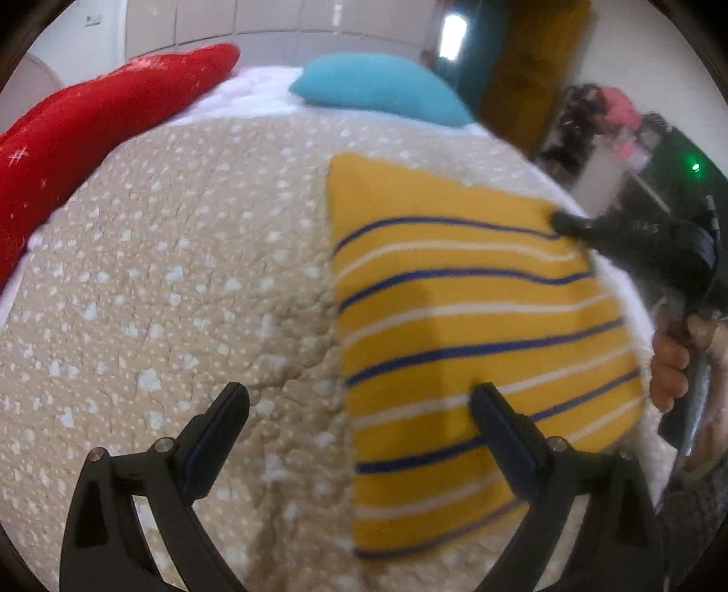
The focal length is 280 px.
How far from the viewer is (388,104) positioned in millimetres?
507

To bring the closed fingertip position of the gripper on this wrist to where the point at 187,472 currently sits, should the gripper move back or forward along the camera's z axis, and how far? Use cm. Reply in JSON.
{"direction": "back", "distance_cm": 7.4}

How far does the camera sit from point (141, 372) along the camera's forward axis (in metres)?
0.146

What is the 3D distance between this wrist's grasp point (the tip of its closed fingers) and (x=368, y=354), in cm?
1.4

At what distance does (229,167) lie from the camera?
28.7 cm

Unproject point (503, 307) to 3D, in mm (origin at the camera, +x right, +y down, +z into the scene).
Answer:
(82, 1, 147)

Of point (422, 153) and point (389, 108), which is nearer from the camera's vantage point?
point (422, 153)

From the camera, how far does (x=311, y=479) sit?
5.31 inches

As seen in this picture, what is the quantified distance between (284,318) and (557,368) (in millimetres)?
185

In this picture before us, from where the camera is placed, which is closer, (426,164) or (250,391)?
(250,391)

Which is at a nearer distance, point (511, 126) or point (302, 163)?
point (302, 163)

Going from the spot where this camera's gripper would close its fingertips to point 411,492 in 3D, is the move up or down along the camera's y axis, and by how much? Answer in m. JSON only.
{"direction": "down", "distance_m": 0.050}

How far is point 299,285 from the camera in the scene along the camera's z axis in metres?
0.204

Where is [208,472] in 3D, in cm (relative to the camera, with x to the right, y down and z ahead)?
(-4.8, 5.2, 6.6)

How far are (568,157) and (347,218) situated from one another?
227.3 cm

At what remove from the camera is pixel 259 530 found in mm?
111

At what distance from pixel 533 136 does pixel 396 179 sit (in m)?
2.557

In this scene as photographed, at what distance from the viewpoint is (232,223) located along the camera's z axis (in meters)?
0.235

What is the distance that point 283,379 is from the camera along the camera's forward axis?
0.165m

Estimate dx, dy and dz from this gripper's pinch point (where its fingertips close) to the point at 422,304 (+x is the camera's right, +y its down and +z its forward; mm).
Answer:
(31, -35, 9)

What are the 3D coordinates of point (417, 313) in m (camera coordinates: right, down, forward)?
(0.028, 0.004, 0.138)

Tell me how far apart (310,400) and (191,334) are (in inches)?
3.81

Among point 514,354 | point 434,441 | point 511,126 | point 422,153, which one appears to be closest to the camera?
point 434,441

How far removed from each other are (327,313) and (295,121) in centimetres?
36.7

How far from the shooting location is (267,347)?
0.176 m

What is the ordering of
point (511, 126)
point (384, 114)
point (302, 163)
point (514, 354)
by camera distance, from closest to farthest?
point (514, 354) < point (302, 163) < point (384, 114) < point (511, 126)

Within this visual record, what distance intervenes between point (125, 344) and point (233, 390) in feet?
0.443
